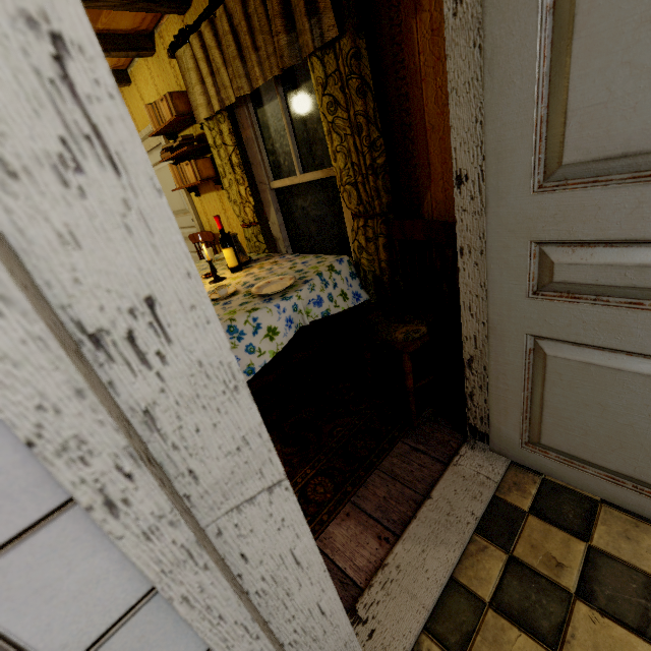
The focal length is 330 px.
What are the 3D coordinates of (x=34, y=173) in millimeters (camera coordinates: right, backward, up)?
(-250, -280, 131)

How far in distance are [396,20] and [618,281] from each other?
1609mm

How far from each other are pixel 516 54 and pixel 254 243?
259 centimetres

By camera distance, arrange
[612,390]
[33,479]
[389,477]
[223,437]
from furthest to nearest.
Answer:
[389,477]
[612,390]
[223,437]
[33,479]

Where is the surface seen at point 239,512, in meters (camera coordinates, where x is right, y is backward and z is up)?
(-0.13, -0.50, -0.29)

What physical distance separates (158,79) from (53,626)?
14.2 ft

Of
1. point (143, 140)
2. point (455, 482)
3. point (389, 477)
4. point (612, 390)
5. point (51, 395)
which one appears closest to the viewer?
point (51, 395)

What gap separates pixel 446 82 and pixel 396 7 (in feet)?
1.44

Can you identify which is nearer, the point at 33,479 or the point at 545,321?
the point at 33,479

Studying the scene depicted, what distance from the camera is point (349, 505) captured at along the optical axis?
64.4 inches

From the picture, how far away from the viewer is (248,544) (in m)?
0.52

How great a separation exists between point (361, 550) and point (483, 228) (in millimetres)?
1440

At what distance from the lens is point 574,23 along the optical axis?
801mm

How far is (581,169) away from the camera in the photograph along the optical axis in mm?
926

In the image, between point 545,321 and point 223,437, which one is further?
point 545,321

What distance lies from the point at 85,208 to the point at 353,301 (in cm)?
209

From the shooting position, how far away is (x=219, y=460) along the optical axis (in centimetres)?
46

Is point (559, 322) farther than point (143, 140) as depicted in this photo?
No

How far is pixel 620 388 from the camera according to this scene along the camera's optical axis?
3.66 ft

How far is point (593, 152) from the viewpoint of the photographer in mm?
885

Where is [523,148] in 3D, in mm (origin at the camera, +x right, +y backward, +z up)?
(600, -988, 539)

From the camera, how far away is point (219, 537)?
1.58 feet

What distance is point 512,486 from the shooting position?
5.00 feet
